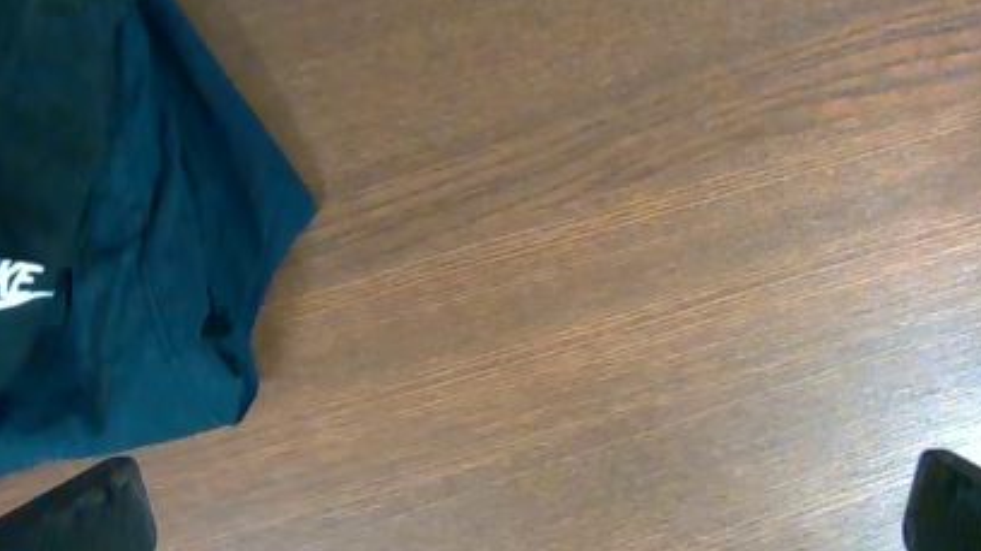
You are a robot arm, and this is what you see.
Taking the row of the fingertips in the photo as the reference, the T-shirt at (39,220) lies above it.
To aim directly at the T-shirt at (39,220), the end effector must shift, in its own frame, down.
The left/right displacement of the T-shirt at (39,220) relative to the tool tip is 7.5 in left.
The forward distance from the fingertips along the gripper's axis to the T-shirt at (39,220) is 7.8 in.
